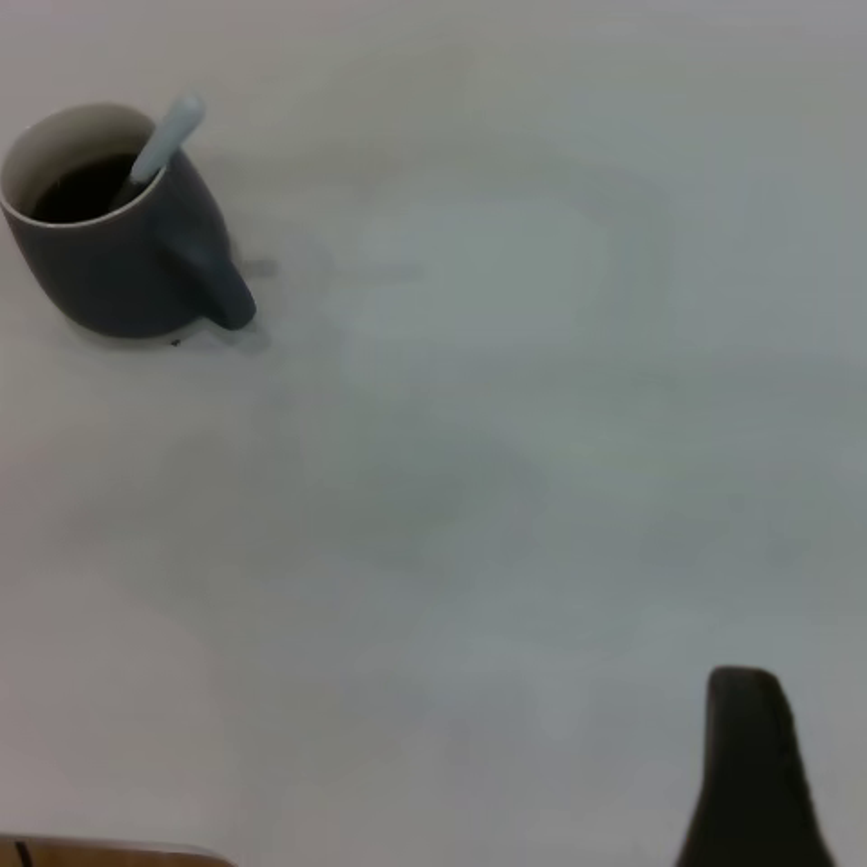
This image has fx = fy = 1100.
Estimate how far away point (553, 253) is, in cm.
60.4
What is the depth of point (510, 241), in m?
0.609
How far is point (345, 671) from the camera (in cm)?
48.8
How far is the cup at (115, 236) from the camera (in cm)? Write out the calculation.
Real span ≈ 9.4 cm
Opposite edges: (36, 277), (209, 190)
Span in the image = √((209 - 36)² + (277 - 190)²) = 194 px
Distance from the camera = focal length · real span / span in the image = 1100 · 9.4 / 194 = 53.3 cm
